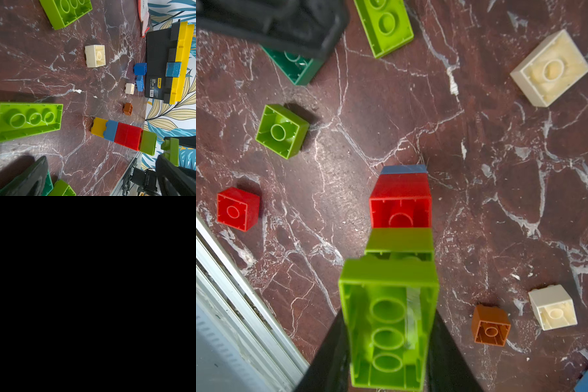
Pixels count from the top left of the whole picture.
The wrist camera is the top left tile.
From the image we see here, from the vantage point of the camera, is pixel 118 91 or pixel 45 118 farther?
pixel 118 91

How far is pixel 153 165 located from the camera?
0.778m

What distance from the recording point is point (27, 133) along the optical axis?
114 millimetres

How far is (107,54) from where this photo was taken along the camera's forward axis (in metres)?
0.252

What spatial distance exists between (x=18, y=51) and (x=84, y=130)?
0.496 ft

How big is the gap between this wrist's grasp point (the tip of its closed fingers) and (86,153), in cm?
14.4

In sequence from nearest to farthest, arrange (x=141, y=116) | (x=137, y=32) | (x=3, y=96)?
(x=3, y=96) → (x=137, y=32) → (x=141, y=116)

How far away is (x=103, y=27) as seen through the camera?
0.226 meters

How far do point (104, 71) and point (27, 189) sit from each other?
215 mm

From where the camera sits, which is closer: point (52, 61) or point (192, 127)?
point (52, 61)

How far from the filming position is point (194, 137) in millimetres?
149

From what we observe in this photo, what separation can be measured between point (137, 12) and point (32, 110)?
1.458 feet

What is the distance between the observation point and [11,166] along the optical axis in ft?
0.384

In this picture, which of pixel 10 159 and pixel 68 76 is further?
pixel 68 76

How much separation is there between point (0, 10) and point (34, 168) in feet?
0.411

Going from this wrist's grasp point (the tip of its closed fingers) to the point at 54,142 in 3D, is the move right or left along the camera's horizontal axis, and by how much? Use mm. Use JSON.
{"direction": "left", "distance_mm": 65}

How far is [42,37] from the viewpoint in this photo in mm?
128

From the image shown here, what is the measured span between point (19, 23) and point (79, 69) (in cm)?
9.0

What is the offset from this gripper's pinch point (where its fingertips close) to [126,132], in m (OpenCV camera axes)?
(0.042, 0.000, 0.078)

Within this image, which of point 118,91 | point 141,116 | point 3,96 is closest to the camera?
point 3,96

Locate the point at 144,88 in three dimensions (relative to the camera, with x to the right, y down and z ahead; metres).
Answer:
(0.270, -0.054, 0.628)

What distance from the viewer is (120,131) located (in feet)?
0.583

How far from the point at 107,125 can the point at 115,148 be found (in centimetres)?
19.8

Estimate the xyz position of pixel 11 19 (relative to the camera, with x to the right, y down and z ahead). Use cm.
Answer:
(-8.0, -6.8, 10.4)

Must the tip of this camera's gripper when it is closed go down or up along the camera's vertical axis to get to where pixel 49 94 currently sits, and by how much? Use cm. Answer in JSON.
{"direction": "up", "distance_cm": 5.5}

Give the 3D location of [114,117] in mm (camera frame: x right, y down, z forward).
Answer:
(49, 53, 322)

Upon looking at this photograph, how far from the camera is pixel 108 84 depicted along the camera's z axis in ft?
0.883
